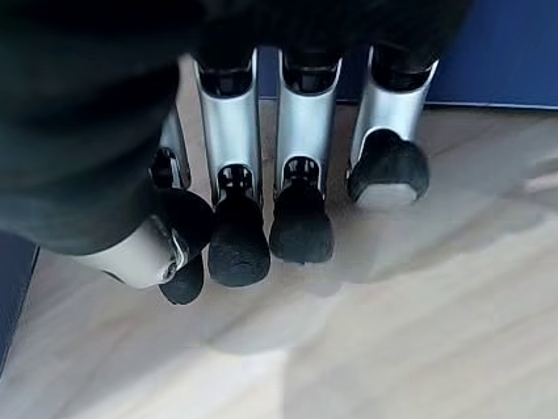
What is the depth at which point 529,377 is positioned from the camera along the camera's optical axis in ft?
0.389

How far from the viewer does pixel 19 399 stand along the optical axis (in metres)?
0.173

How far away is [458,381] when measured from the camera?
4.89 inches

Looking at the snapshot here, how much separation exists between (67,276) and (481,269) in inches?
7.85

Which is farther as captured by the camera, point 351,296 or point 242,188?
point 351,296

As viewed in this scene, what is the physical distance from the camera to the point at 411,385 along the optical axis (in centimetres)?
12.8

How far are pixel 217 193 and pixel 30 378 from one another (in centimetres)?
13.8

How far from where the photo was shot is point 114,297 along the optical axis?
197mm

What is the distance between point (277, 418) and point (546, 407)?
7.5 cm

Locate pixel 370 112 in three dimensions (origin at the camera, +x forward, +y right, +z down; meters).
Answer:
(0.130, 0.026, -0.027)

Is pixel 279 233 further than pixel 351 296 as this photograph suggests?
No

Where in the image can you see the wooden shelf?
[412, 361]

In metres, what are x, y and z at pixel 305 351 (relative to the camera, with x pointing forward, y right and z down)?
(0.149, 0.010, 0.051)

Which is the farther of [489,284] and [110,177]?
[489,284]

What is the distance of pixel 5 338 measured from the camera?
0.185 meters

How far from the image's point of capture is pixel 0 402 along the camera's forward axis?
175mm

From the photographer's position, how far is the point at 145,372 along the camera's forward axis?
0.164 m

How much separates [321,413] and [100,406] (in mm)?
95
